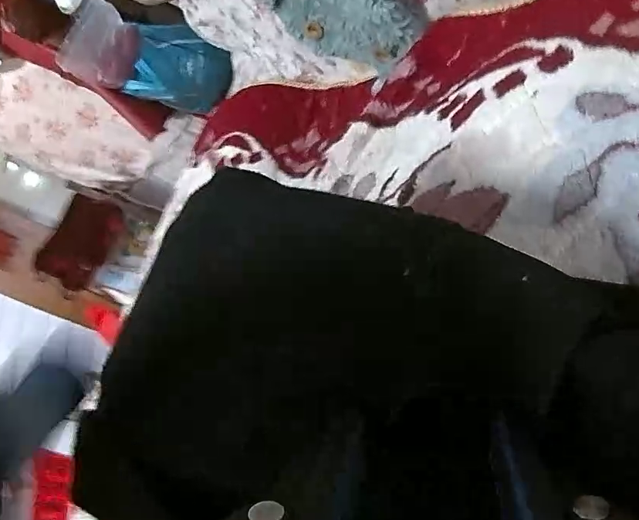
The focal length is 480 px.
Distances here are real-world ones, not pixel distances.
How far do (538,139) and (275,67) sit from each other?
593mm

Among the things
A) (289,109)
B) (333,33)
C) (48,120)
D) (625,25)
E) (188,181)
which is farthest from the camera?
(48,120)

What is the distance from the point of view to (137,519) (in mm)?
127

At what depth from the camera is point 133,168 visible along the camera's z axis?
1643mm

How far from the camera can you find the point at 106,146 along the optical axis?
1572mm

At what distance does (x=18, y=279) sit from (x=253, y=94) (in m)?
1.674

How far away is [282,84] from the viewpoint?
680mm

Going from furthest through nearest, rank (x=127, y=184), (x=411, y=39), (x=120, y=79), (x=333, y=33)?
(x=127, y=184), (x=120, y=79), (x=333, y=33), (x=411, y=39)

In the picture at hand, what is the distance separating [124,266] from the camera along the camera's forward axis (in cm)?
160.0

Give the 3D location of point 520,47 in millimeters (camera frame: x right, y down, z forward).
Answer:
(119, -137, 259)

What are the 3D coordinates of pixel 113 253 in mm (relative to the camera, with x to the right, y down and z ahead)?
(-722, -36, 1549)

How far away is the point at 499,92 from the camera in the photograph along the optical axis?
24.6 cm

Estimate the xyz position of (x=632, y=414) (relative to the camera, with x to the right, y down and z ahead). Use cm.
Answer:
(6.7, 3.3, 8.3)

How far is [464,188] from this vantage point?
0.224m

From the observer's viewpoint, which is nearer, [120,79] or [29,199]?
[120,79]

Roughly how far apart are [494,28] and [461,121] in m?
0.130

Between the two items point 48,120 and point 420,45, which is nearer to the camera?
point 420,45

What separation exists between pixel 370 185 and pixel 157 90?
91.9 cm

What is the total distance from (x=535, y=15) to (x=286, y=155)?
413 millimetres

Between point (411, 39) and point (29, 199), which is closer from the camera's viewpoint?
point (411, 39)

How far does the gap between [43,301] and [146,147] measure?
2.803ft

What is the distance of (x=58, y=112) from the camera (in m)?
1.449

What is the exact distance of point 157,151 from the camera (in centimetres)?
159.5
